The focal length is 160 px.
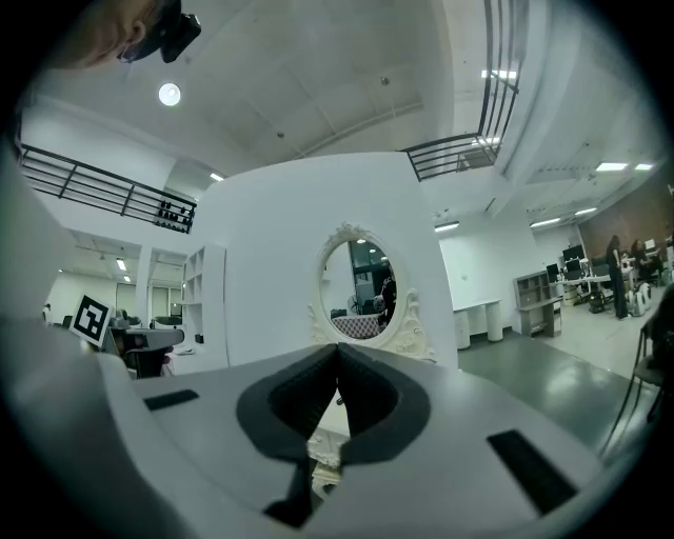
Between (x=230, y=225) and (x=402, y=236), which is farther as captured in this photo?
(x=230, y=225)

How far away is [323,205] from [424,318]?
92.4 cm

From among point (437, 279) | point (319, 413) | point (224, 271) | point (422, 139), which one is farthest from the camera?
point (422, 139)

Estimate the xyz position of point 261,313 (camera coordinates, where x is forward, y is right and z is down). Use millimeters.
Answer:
(1224, -618, 382)

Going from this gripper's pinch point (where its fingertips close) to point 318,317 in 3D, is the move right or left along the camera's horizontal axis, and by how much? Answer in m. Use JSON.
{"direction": "left", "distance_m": 0.098}

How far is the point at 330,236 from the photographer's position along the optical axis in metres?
0.941

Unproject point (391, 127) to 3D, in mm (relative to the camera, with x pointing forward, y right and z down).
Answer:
(3578, 1590, -4031)

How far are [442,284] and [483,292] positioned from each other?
3.250 meters

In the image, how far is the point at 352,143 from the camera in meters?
4.059

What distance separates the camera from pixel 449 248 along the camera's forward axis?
10.167 feet

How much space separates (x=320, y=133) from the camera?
3.909 meters

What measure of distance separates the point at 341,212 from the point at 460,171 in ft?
9.293

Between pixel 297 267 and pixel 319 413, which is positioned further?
pixel 297 267

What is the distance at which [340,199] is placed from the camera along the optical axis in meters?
1.004

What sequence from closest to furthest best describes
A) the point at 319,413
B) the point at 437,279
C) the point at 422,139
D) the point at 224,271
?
the point at 319,413 < the point at 437,279 < the point at 224,271 < the point at 422,139

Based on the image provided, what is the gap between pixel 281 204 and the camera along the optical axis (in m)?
1.298

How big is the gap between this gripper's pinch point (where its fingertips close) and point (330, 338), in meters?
0.839

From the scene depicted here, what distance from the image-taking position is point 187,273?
68.43 inches

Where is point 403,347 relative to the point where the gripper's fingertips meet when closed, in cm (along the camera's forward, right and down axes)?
(56.8, 32.9, 33.0)

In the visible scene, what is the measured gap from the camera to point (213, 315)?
4.628 feet

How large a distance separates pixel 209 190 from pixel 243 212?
209.9 cm

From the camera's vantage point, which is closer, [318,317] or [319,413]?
[319,413]

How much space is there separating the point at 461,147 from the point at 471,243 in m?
1.993

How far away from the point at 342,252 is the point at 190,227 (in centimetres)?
399.9

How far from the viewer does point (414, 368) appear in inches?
2.72

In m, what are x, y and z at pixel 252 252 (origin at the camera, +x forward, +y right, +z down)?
(1.405, -0.797, -0.145)

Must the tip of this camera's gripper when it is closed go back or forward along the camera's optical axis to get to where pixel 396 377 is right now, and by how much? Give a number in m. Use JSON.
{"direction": "back", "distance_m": 0.044}
